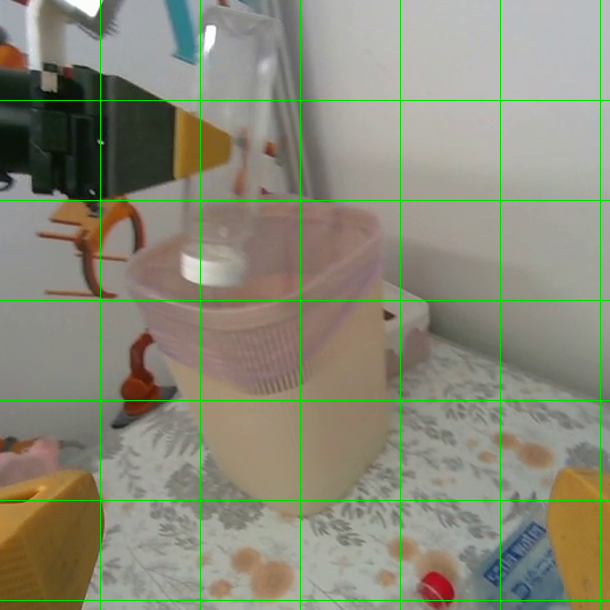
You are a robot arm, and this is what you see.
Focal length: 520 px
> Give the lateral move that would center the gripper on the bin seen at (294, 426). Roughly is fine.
left: 28mm
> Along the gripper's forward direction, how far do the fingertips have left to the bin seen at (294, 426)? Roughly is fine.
approx. 351mm
